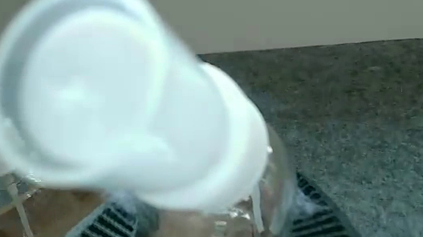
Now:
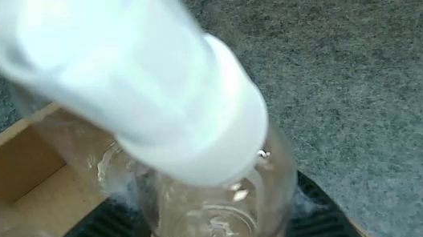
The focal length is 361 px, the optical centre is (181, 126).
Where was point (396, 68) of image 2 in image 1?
[315, 123]
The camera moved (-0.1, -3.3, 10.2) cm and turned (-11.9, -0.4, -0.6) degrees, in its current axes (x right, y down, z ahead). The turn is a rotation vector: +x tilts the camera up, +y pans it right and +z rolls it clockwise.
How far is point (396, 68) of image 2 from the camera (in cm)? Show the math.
Same point in image 1: (315, 123)
Lens distortion: small
Without the rotation = (315, 123) rotated by (11.9, 0.4, 0.6) degrees = (321, 48)
Shift in x = 321 − 396 = -75 px
Pixels from centre = 321 − 181 = 140 px
Depth = (focal length × move right − pixels from centre × move ahead) / shift = (361 × (-0.1) − 140 × 10.2) / (-75) = (-36.1 − 1428) / (-75) = -1464.1 / (-75) = 19.5 cm
